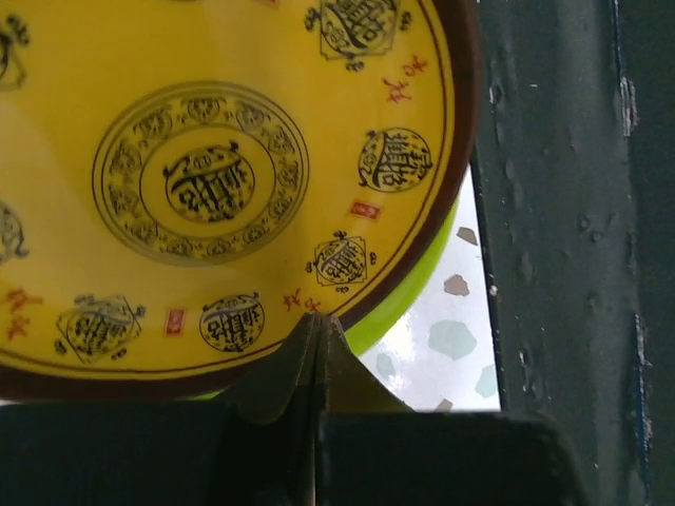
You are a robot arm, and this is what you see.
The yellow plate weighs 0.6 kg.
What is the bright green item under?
The bright green item is under the yellow plate with the dark rim.
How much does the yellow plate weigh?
The yellow plate weighs 0.6 kg.
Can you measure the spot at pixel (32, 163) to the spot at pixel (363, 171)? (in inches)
4.3in
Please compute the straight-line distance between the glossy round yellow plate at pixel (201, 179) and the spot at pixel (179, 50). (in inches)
1.7in
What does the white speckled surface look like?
It is white with scattered brown and grey-green patches.
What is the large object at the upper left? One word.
Plate
